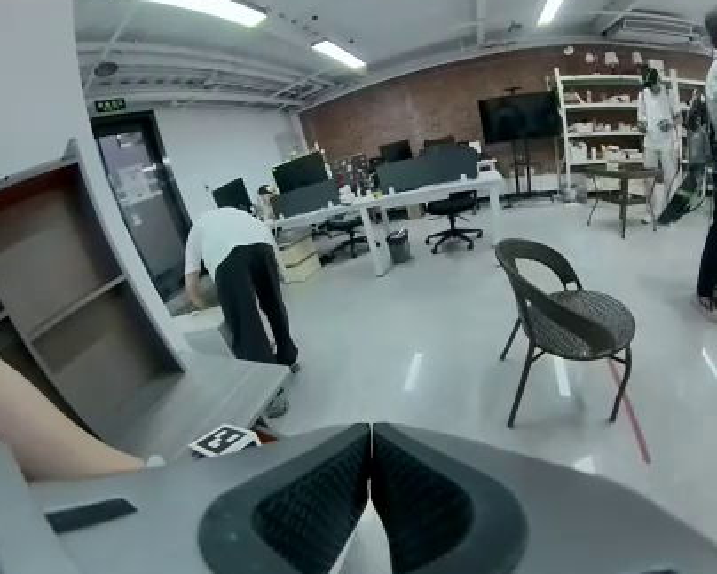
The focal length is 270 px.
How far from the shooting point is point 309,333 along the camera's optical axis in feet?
6.78

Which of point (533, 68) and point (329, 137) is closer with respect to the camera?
point (533, 68)

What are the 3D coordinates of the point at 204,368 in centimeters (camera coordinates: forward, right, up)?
(59.6, -38.0, -19.9)

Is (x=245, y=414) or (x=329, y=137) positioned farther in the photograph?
(x=329, y=137)

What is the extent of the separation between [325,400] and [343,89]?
5.17 metres

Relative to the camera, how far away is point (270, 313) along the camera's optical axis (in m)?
1.46

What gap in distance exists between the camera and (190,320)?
4.734 ft

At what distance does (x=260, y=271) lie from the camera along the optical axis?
4.359ft

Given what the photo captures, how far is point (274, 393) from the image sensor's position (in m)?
0.47

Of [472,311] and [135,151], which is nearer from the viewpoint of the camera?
[472,311]

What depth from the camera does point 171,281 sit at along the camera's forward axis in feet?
10.42

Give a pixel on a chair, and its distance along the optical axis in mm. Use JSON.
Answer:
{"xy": [559, 318], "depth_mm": 648}

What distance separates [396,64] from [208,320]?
487.0cm

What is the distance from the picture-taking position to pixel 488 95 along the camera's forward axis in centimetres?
350.6

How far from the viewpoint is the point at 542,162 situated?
11.814ft

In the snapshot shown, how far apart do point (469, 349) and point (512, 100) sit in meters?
3.95

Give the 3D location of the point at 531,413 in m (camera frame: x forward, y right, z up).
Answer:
(0.963, 0.746, -0.541)

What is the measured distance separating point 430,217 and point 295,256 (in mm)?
2316
